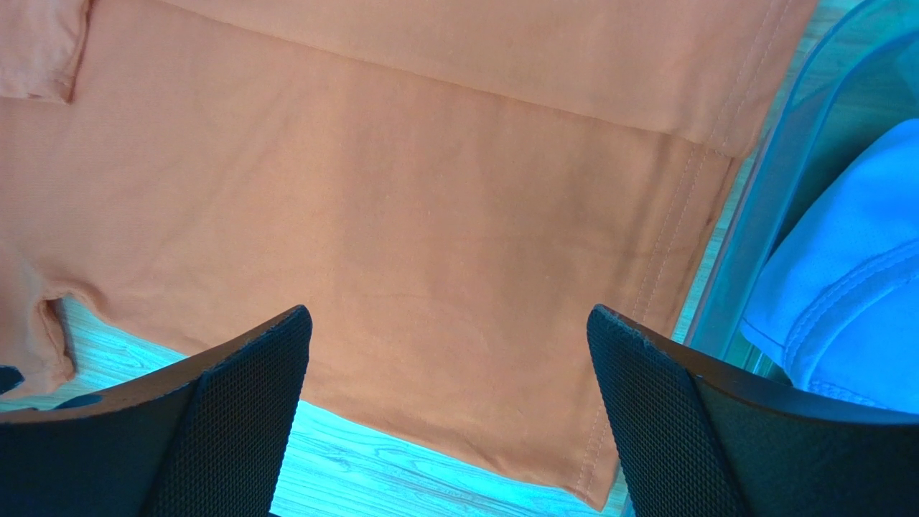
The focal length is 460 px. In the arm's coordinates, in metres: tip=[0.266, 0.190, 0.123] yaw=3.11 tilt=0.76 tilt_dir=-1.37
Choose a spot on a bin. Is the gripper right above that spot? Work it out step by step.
Bin: at (777, 183)
Where the gripper would land: (496, 260)
Error right in the picture ≈ 0.134 m
Error up in the picture ≈ 0.041 m
Picture right, in the arm's axes = (cos(yaw), sin(yaw)) = (cos(3.11), sin(3.11)) = (-1.000, 0.032)
Picture up, in the arm's axes = (-sin(yaw), cos(yaw)) = (-0.032, -1.000)
Move = error right × picture right + error up × picture up = 0.134 × (-1.000, 0.032) + 0.041 × (-0.032, -1.000) = (-0.135, -0.037) m
Target = tip + move = (0.266, 0.190) + (-0.135, -0.037) = (0.131, 0.153) m
Length of the move = √((-0.135)² + (-0.037)²) = 0.140 m
Lined up (within 0.02 m)? 0.140 ≥ 0.02, so no
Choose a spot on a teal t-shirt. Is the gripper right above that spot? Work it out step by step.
Teal t-shirt: at (852, 280)
Where the gripper would land: (496, 260)
Error right in the picture ≈ 0.148 m
Error up in the picture ≈ 0.003 m
Picture right, in the arm's axes = (cos(yaw), sin(yaw)) = (cos(3.11), sin(3.11)) = (-1.000, 0.032)
Picture up, in the arm's axes = (-sin(yaw), cos(yaw)) = (-0.032, -1.000)
Move = error right × picture right + error up × picture up = 0.148 × (-1.000, 0.032) + 0.003 × (-0.032, -1.000) = (-0.148, 0.002) m
Target = tip + move = (0.266, 0.190) + (-0.148, 0.002) = (0.118, 0.192) m
Length of the move = √((-0.148)² + 0.002²) = 0.148 m
Lined up (within 0.02 m)? 0.148 ≥ 0.02, so no
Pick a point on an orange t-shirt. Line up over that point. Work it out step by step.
Orange t-shirt: at (410, 248)
Where the gripper would land: (496, 260)
Error right in the picture ≈ -0.049 m
Error up in the picture ≈ 0.006 m
Picture right, in the arm's axes = (cos(yaw), sin(yaw)) = (cos(3.11), sin(3.11)) = (-1.000, 0.032)
Picture up, in the arm's axes = (-sin(yaw), cos(yaw)) = (-0.032, -1.000)
Move = error right × picture right + error up × picture up = -0.049 × (-1.000, 0.032) + 0.006 × (-0.032, -1.000) = (0.049, -0.008) m
Target = tip + move = (0.266, 0.190) + (0.049, -0.008) = (0.315, 0.182) m
Length of the move = √(0.049² + (-0.008)²) = 0.050 m
Already lined up (within 0.02 m)? 0.050 ≥ 0.02, so no
